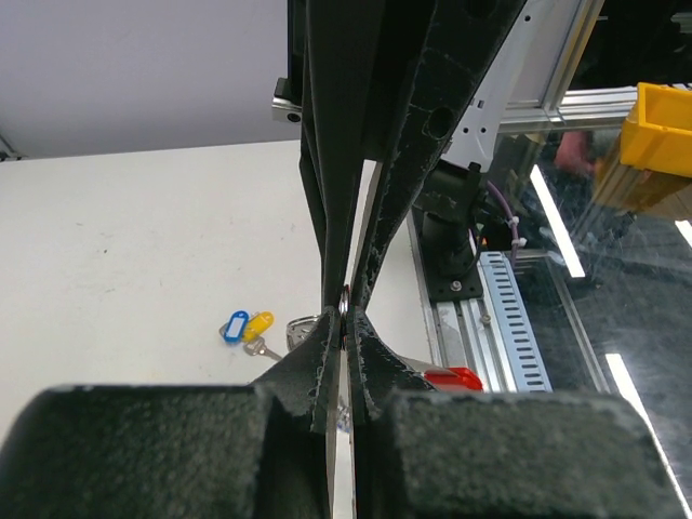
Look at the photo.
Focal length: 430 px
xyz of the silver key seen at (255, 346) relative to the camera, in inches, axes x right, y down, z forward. -4.3, 3.9, 20.1
